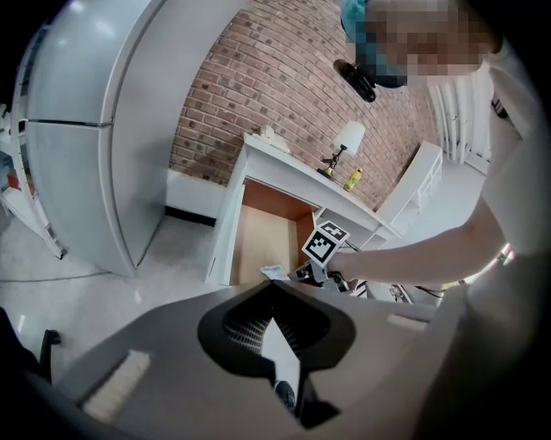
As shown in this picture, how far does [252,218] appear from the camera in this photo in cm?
45.8

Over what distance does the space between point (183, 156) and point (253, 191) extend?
651 mm

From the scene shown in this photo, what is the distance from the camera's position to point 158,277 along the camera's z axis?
537mm

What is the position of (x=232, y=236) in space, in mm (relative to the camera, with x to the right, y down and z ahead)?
(-95, 41, 284)

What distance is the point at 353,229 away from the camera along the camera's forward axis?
841 millimetres

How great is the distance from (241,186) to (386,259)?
38.6 cm

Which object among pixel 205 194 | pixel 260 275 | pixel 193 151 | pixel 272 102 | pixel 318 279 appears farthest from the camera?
pixel 205 194

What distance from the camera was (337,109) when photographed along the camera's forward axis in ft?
2.31

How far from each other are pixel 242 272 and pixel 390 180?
75.42 inches

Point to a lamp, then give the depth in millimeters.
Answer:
[349,138], 606 millimeters

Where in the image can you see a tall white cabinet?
[86, 129]

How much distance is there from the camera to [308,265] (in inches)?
11.81

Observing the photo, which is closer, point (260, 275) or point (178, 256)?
point (260, 275)

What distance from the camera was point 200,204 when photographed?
87.3cm

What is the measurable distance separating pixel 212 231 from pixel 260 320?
983 mm

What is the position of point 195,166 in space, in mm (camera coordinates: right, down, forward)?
(-507, -340, 738)

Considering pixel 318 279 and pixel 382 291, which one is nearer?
pixel 318 279

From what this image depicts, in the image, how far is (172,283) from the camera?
55.8cm

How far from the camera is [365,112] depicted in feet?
2.40
